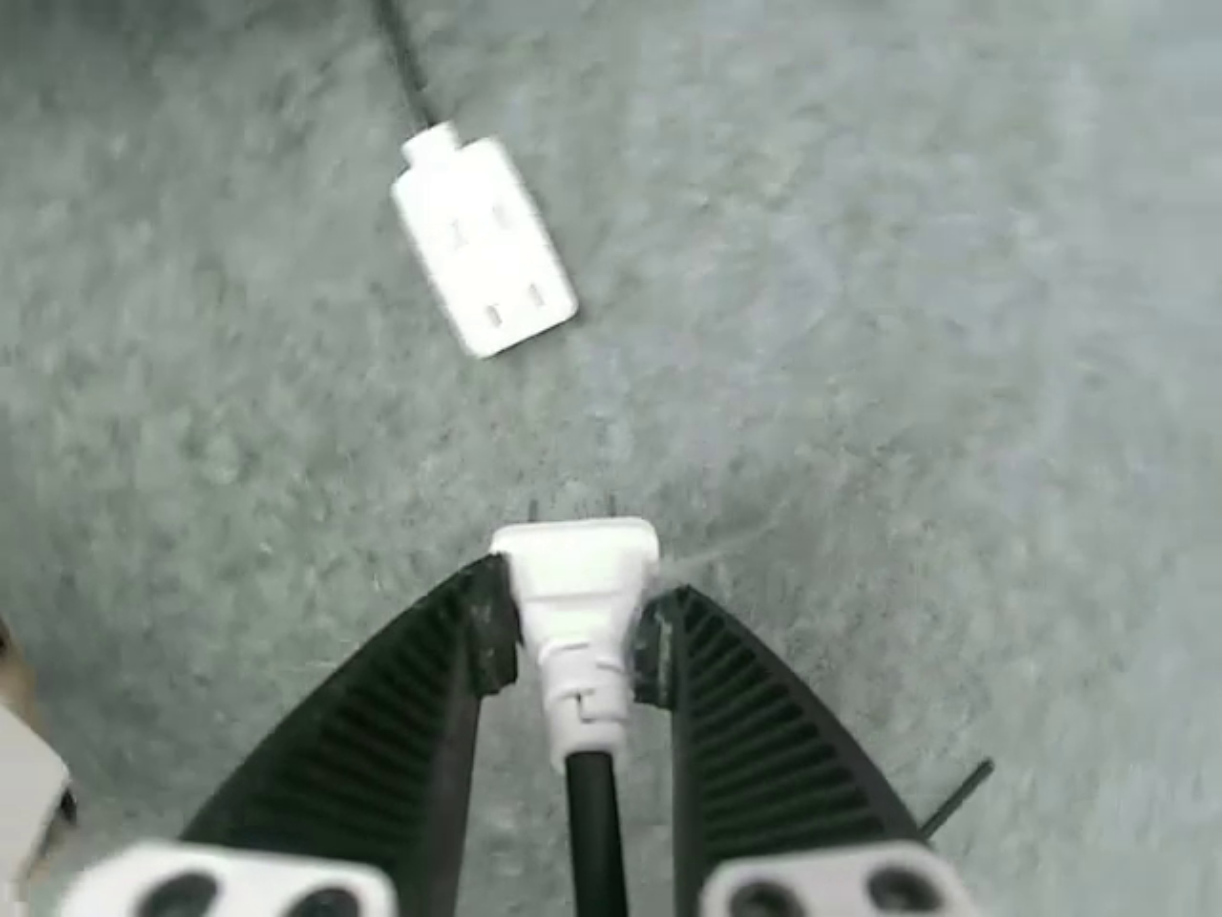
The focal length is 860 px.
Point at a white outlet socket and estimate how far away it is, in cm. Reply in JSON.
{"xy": [482, 270], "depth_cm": 21.7}
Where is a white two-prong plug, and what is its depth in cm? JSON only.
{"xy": [575, 554], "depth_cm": 12.9}
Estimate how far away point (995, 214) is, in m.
0.278
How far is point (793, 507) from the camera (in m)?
0.285
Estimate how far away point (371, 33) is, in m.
0.217
